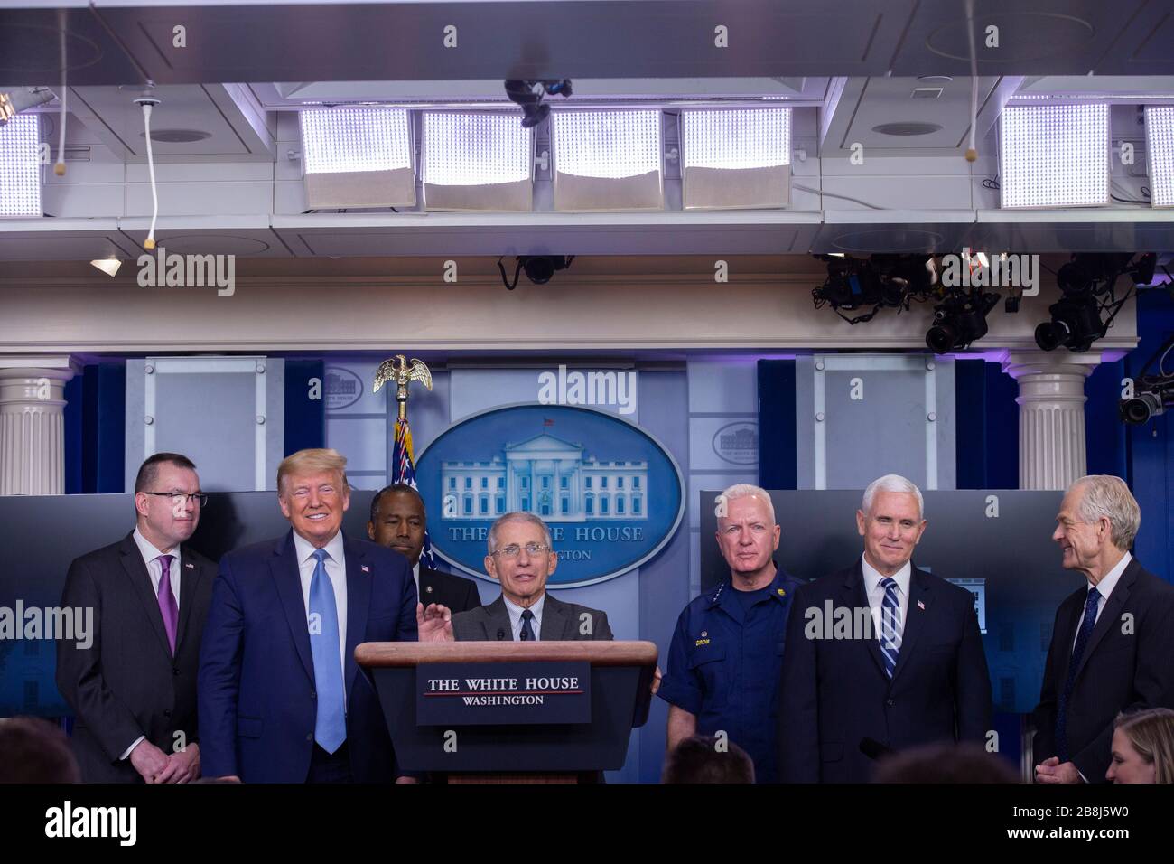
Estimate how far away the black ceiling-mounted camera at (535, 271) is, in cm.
525.8
